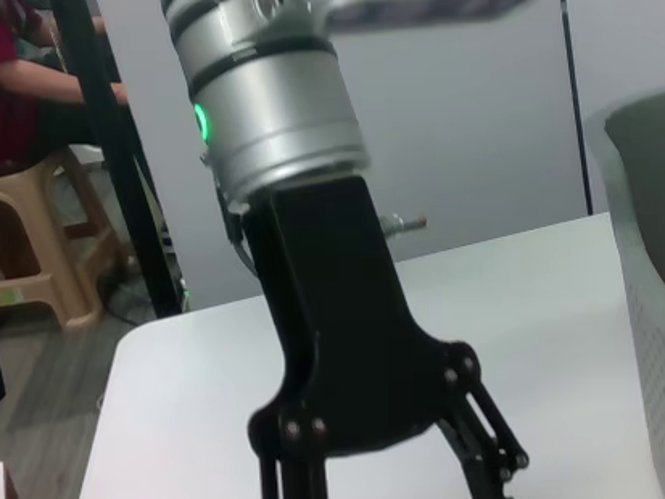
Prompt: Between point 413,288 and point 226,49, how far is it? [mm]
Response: around 399 millimeters

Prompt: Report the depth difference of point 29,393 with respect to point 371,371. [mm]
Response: around 1844 millimeters

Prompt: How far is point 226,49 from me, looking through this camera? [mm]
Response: around 373 millimeters

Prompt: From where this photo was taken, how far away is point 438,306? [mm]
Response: around 712 millimeters

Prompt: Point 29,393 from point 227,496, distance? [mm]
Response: around 1748 millimeters

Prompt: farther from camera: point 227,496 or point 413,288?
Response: point 413,288

